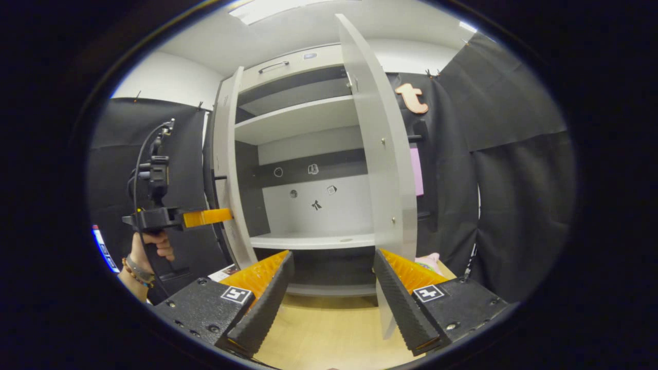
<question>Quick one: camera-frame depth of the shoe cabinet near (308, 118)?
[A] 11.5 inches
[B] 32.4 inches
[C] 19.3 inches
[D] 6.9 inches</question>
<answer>[C] 19.3 inches</answer>
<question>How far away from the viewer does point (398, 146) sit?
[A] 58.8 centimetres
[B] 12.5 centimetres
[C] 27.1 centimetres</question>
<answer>[B] 12.5 centimetres</answer>
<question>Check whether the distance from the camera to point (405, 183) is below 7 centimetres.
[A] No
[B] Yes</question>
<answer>[A] No</answer>
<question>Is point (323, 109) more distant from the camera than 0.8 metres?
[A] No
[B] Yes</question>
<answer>[A] No</answer>
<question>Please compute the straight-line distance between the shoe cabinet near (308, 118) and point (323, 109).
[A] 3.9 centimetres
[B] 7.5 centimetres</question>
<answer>[B] 7.5 centimetres</answer>
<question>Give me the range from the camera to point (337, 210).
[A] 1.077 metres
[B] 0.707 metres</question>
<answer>[B] 0.707 metres</answer>
